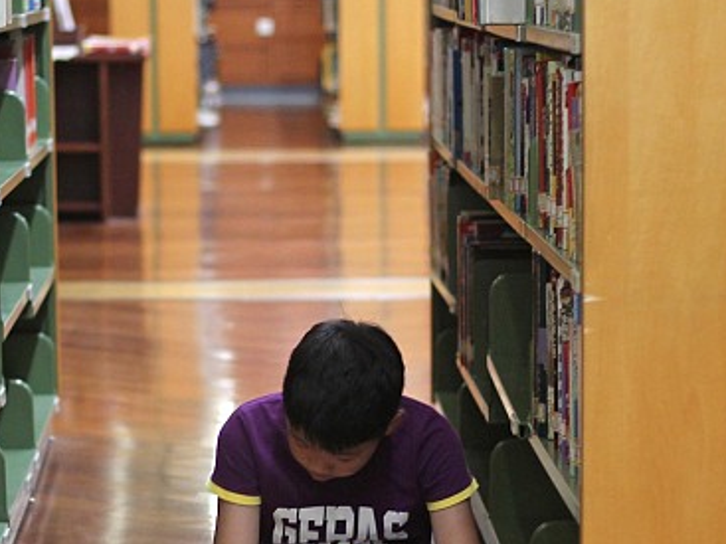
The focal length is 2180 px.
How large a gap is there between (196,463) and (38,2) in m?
1.32

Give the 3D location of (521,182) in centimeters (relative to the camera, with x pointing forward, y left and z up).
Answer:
(414, -29, 17)

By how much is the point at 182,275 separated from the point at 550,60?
5273mm

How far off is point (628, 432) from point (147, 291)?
5.69 meters

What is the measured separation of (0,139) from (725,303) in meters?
2.70

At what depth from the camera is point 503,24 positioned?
400 cm

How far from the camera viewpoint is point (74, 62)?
1073cm

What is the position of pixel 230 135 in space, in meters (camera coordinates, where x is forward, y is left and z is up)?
(16.07, 0.97, 1.01)

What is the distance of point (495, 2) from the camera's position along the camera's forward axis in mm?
3900

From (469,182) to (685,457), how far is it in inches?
83.4

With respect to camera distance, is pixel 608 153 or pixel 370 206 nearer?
pixel 608 153

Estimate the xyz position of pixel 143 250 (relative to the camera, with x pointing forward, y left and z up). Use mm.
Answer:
(9893, 998, 101)

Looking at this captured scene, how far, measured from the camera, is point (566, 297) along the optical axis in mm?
3759

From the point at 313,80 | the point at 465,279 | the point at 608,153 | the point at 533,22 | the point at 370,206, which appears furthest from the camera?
the point at 313,80

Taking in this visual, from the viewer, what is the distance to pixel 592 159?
3.09 metres

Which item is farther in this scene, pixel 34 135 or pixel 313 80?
pixel 313 80

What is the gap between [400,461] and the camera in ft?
11.9

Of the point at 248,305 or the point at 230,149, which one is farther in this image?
the point at 230,149

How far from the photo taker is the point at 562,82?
145 inches

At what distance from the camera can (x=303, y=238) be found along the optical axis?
10170 millimetres

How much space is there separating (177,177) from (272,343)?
5722 mm

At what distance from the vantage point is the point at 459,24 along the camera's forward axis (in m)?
5.47

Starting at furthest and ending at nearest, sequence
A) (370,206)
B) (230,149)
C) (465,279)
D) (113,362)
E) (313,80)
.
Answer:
(313,80), (230,149), (370,206), (113,362), (465,279)
